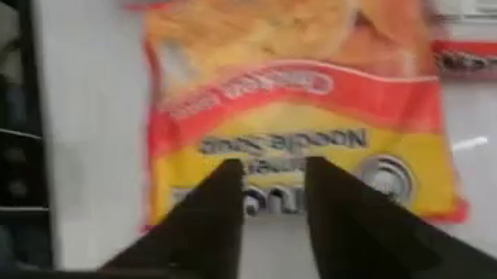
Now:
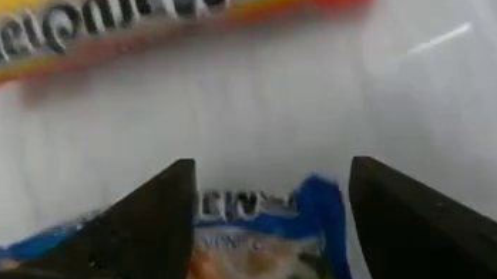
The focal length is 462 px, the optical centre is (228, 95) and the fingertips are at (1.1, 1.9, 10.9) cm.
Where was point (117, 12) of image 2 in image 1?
[292, 205]
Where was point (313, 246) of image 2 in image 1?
out of view
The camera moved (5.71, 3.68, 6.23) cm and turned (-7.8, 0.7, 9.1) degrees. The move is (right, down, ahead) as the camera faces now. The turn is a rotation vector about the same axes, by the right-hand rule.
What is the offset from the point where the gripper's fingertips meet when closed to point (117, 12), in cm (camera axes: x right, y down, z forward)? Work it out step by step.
In image 1: (292, 205)
Lens distortion: small
Corrected for the turn = (292, 205) rotated by (7.8, -0.7, -9.1) degrees = (296, 130)
Shift in x = 296 − 117 = 179 px
Pixels from centre = 296 − 228 = 68 px
Depth = (focal length × move right − pixels from centre × move ahead) / shift = (462 × 5.71 − 68 × 6.23) / 179 = (2638.02 − 423.64) / 179 = 2214.38 / 179 = 12.4 cm
Right of the camera = (x − centre x) × depth / focal length = (117 − 228) × 12.4 / 462 = -3.0 cm
Down from the camera = (y − centre y) × depth / focal length = (12 − 95) × 12.4 / 462 = -2.2 cm
From the fingertips = (right, down, depth) − fingertips = (-3.0, -2.2, 12.4) − (1.1, 1.9, 10.9) = (-4.1, -4.1, 1.5) cm
Would the fingertips close on that exact spot? no
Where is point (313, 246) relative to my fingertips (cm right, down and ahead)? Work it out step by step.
In image 1: out of view, so can't triangulate
Estimated depth ≈ 10.1 cm
Right of the camera = (x − centre x) × depth / focal length = (313 − 228) × 10.1 / 462 = 1.9 cm
Down from the camera = (y − centre y) × depth / focal length = (246 − 95) × 10.1 / 462 = 3.3 cm
From the fingertips = (right, down, depth) − fingertips = (1.9, 3.3, 10.1) − (1.1, 1.9, 10.9) = (0.8, 1.4, -0.8) cm
Would the fingertips close on that exact spot? maybe
